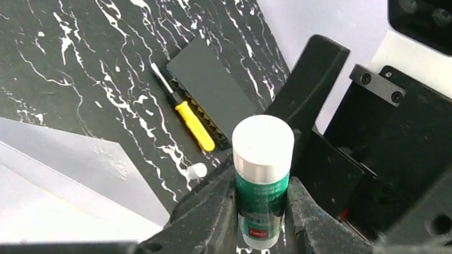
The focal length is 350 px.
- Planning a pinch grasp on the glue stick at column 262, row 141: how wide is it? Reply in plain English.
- 0.02 meters, roughly.
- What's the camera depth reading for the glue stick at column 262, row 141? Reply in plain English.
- 0.11 meters.
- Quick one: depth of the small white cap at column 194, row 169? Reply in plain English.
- Depth: 0.48 meters.
